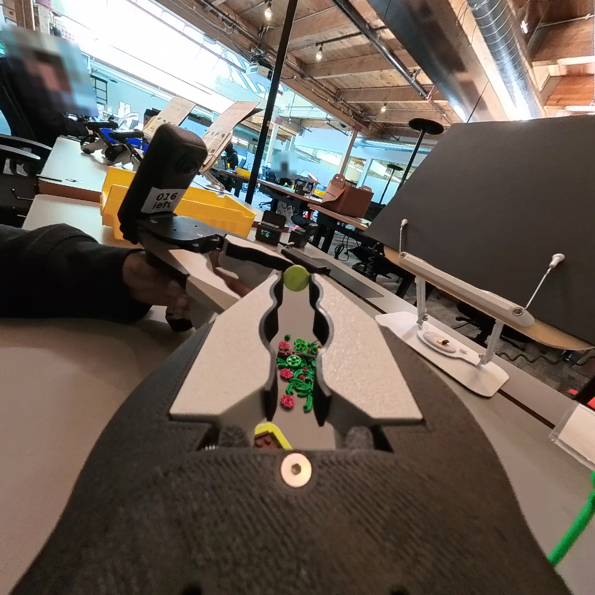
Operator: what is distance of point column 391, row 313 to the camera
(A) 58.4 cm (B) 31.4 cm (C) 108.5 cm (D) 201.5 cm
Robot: A
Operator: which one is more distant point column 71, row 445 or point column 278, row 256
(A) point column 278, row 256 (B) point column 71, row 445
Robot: A
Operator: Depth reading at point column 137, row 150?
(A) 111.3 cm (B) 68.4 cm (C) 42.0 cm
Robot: A
